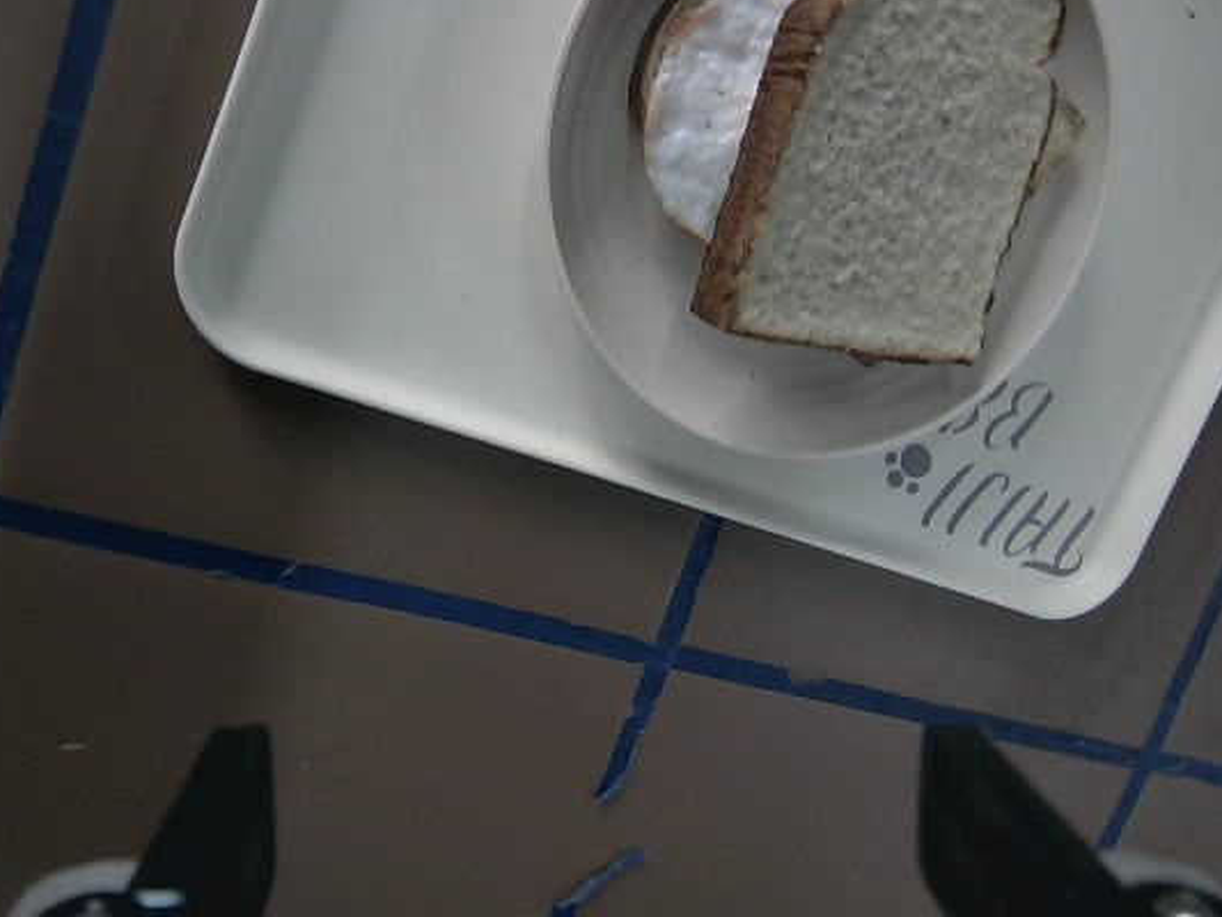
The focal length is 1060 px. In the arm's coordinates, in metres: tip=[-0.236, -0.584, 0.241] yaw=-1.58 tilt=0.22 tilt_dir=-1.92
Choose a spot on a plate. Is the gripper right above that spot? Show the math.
Plate: pixel (604, 230)
Going straight down, the gripper lands at: (412, 418)
Gap right in the image ≈ 0.068 m
Gap up in the image ≈ 0.066 m
Image right, in the arm's axes = (cos(yaw), sin(yaw)) = (cos(-1.58), sin(-1.58)) = (-0.009, -1.000)
Image up, in the arm's axes = (-sin(yaw), cos(yaw)) = (1.000, -0.009)
Move = gap right × image right + gap up × image up = 0.068 × (-0.009, -1.000) + 0.066 × (1.000, -0.009) = (0.065, -0.069) m
Goal = tip + move = (-0.236, -0.584) + (0.065, -0.069) = (-0.171, -0.653) m
Length of the move = √(0.065² + (-0.069)²) = 0.095 m
Lined up (within 0.02 m)? 0.095 ≥ 0.02, so no
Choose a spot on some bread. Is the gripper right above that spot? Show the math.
Bread: pixel (902, 161)
Going straight down, the gripper lands at: (412, 418)
Gap right in the image ≈ 0.140 m
Gap up in the image ≈ 0.086 m
Image right, in the arm's axes = (cos(yaw), sin(yaw)) = (cos(-1.58), sin(-1.58)) = (-0.009, -1.000)
Image up, in the arm's axes = (-sin(yaw), cos(yaw)) = (1.000, -0.009)
Move = gap right × image right + gap up × image up = 0.140 × (-0.009, -1.000) + 0.086 × (1.000, -0.009) = (0.085, -0.141) m
Goal = tip + move = (-0.236, -0.584) + (0.085, -0.141) = (-0.151, -0.725) m
Length of the move = √(0.085² + (-0.141)²) = 0.165 m
Lined up (within 0.02 m)? 0.165 ≥ 0.02, so no
